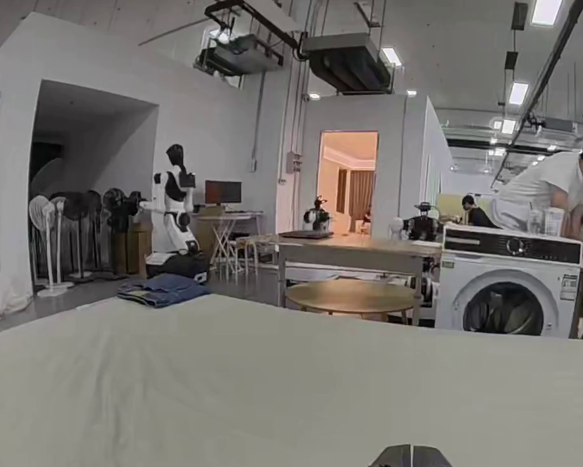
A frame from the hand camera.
Depth of point (223, 63) from the viewer in metres?
5.90 meters
I'm trying to tell which is farther from the camera, point (361, 350) or point (339, 166).
point (339, 166)
Compute the depth of point (92, 277) in camera coordinates. Use metres.
4.45 meters
how far away is point (338, 94) from point (407, 260)
Use metres.
6.06 meters
What's the straight distance from point (92, 277) over to point (339, 166) in metres?
4.75 meters
